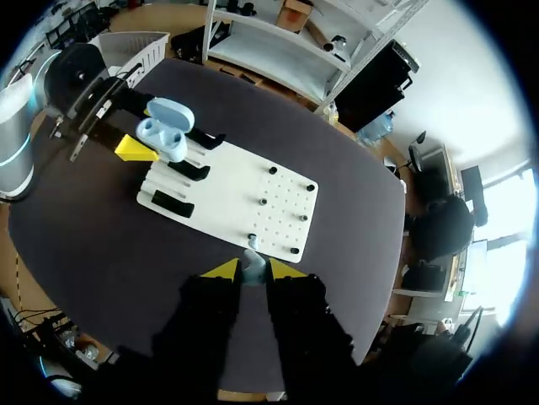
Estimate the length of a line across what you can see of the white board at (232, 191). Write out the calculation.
Actual size ≈ 15.7 cm
Endpoints: (215, 236), (249, 151)
Size in pixels = √((249 − 215)² + (236 − 151)²) = 92 px
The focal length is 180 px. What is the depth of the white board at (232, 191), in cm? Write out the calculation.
Distance = focal length × actual size ÷ size in pixels = 180 × 15.7 ÷ 92 = 30.7 cm
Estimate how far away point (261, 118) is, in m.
0.350
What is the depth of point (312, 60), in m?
1.319
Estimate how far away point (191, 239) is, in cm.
26.1
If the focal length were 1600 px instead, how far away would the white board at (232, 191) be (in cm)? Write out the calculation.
Distance = focal length × actual size ÷ size in pixels = 1600 × 15.7 ÷ 92 = 273.0 cm
